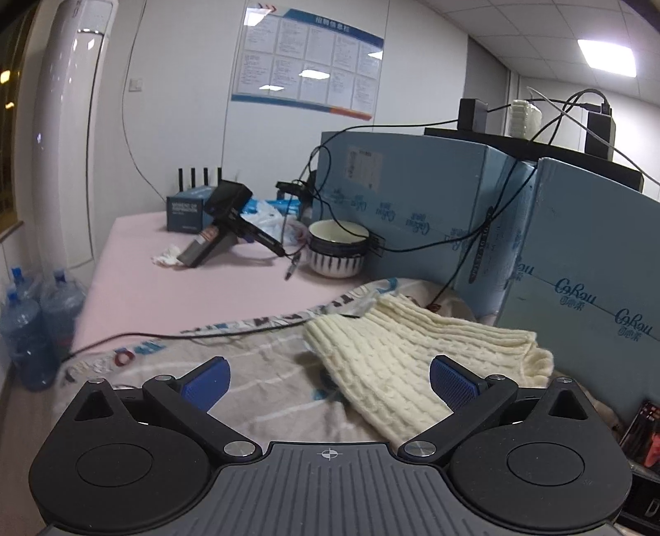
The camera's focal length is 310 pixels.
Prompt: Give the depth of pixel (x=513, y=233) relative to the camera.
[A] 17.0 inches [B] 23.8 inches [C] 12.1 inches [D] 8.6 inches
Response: A

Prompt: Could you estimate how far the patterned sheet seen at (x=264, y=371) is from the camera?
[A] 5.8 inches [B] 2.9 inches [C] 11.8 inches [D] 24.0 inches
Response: C

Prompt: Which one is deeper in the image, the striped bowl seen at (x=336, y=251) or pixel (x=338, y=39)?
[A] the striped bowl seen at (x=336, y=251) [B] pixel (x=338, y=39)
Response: B

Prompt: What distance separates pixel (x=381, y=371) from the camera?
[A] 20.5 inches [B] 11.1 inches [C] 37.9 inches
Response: B

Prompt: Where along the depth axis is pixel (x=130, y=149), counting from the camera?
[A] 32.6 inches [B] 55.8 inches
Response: B

